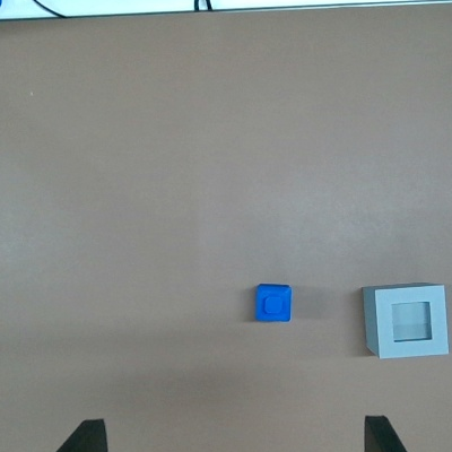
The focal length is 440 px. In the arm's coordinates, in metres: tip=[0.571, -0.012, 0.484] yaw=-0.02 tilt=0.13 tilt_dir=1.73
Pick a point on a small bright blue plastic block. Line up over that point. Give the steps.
Small bright blue plastic block: pixel (274, 301)
Spot straight below the gripper: (269, 304)
Offset right in the picture ≈ 0.006 m
Offset up in the picture ≈ 0.004 m
Picture right, in the arm's axes = (cos(yaw), sin(yaw)) = (cos(-0.02), sin(-0.02)) = (1.000, -0.020)
Picture up, in the arm's axes = (-sin(yaw), cos(yaw)) = (0.020, 1.000)
Move = offset right * picture right + offset up * picture up = 0.006 * (1.000, -0.020) + 0.004 * (0.020, 1.000) = (0.006, 0.004) m
Goal = tip + move = (0.571, -0.012) + (0.006, 0.004) = (0.577, -0.008) m
Length of the move = sqrt(0.006^2 + 0.004^2) = 0.007 m
Lined up already (within 0.02 m)? 0.007 < 0.02, so yes
